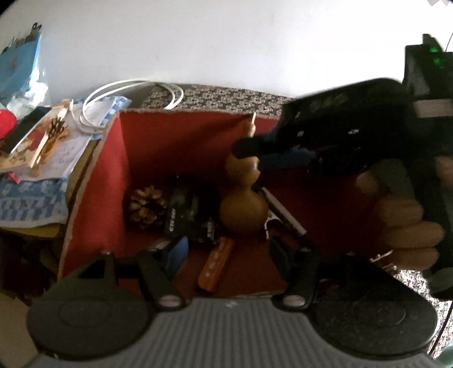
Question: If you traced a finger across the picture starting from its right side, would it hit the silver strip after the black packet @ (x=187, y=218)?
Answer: No

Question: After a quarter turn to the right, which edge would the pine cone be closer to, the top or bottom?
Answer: Top

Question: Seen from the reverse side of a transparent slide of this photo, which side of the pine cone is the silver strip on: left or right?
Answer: Left

